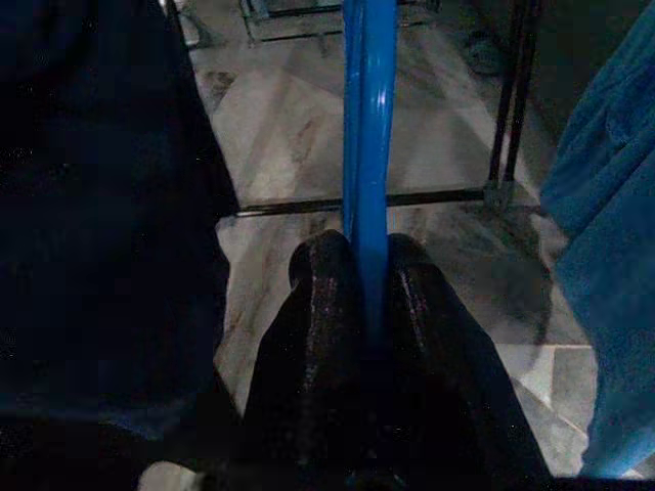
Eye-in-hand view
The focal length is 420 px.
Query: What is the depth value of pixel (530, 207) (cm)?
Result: 84.9 cm
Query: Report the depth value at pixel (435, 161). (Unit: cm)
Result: 92.3 cm
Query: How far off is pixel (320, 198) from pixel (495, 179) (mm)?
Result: 361 mm
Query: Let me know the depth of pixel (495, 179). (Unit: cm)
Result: 82.9 cm
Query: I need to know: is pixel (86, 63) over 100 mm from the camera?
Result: Yep
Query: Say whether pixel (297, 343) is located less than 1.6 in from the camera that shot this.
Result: Nope
